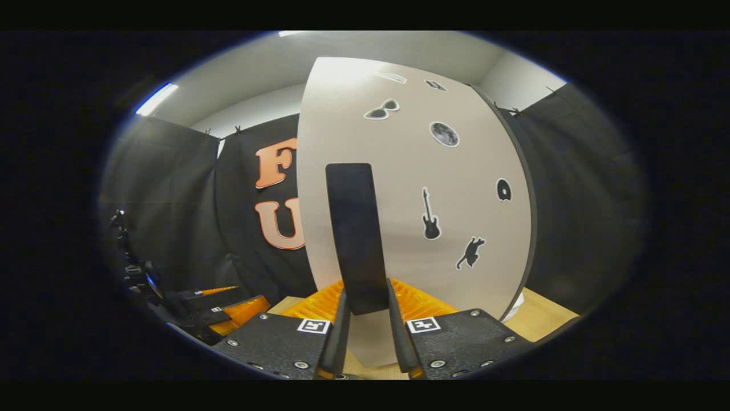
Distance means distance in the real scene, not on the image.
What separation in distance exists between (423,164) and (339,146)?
94mm

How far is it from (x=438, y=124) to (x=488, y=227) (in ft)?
0.545

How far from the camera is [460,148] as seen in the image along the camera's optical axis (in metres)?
0.201

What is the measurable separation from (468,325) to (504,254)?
19.8cm

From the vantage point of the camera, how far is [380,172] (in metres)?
0.176

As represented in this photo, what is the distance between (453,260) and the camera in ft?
0.592

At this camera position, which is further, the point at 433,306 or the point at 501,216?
the point at 501,216

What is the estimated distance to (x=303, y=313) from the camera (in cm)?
8.8

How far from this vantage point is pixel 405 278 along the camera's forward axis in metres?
0.168

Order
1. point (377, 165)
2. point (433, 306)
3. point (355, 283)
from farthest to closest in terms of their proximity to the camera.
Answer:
point (377, 165), point (355, 283), point (433, 306)

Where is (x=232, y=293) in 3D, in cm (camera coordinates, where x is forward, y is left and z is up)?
(60.6, 64.5, -45.3)

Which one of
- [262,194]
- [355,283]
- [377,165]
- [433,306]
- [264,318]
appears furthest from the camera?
[262,194]

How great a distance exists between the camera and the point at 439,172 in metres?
0.190

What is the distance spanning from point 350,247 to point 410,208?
0.084m

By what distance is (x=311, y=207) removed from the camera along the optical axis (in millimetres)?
161

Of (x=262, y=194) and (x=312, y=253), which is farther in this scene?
(x=262, y=194)

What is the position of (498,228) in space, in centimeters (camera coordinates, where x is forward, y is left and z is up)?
(19.7, -18.0, -2.8)

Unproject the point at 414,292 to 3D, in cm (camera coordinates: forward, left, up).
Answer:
(11.9, -3.7, -7.0)

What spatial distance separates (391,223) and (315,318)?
0.388 feet

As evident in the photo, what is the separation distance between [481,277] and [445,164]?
168 millimetres

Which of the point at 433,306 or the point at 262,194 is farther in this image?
the point at 262,194

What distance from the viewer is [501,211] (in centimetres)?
20.1

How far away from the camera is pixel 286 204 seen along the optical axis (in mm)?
809
